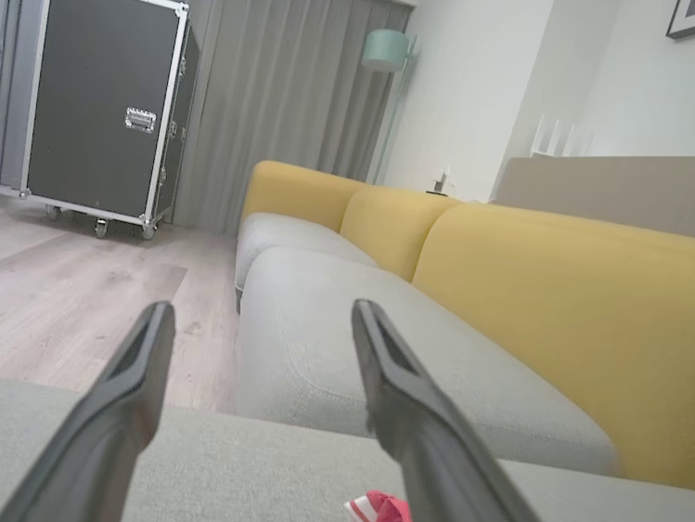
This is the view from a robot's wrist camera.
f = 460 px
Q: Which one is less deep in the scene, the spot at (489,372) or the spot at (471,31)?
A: The spot at (489,372).
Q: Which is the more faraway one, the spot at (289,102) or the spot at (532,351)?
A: The spot at (289,102).
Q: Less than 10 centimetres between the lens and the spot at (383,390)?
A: Yes.
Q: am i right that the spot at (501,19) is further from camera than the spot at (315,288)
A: Yes.
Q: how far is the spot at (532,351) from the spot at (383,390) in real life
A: 109.2 centimetres.
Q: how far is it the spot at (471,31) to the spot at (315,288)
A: 208.2 centimetres.
